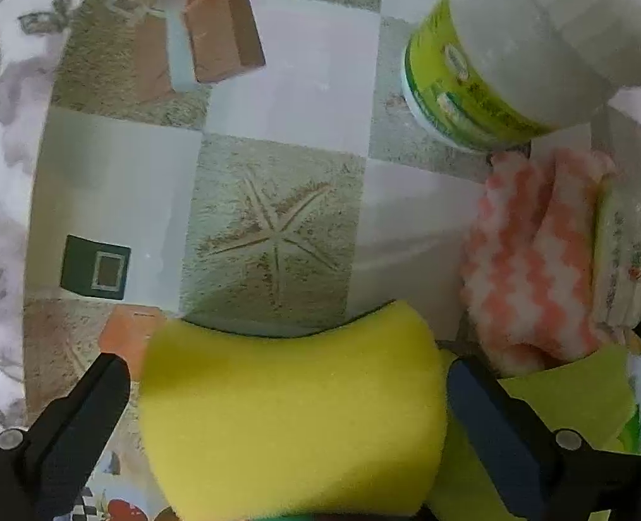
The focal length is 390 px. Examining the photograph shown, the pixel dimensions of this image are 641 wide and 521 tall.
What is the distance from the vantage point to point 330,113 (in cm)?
14.0

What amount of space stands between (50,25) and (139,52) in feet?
0.197

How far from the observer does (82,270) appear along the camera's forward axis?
0.388ft

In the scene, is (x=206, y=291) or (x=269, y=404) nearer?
(x=269, y=404)

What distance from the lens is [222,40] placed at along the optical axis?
129 millimetres

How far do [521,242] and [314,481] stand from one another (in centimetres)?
11.8

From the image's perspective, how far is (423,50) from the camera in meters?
0.113

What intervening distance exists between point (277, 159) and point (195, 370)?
7.9 cm

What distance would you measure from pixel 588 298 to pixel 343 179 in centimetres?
10.1

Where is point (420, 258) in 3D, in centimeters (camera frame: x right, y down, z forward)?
(3.9, 0.0, 14.9)

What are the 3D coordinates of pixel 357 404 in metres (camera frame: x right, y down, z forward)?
(0.011, 0.041, 0.105)

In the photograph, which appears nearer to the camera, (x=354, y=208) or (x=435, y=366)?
(x=435, y=366)

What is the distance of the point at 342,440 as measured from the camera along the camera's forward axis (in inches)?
4.21

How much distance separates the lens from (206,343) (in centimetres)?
10.9

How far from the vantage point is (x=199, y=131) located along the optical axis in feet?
0.429

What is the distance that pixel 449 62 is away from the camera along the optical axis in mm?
100
